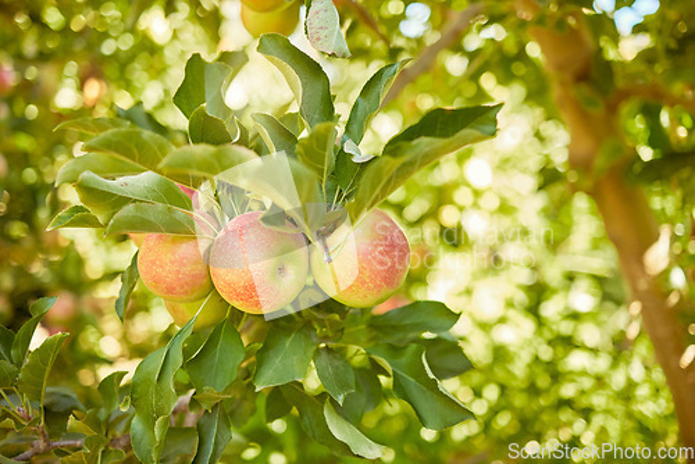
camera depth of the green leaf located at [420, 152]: 59.2 centimetres.
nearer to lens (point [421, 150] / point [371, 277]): Point [421, 150].
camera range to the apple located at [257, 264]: 66.8 centimetres.
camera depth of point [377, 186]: 61.8 centimetres.
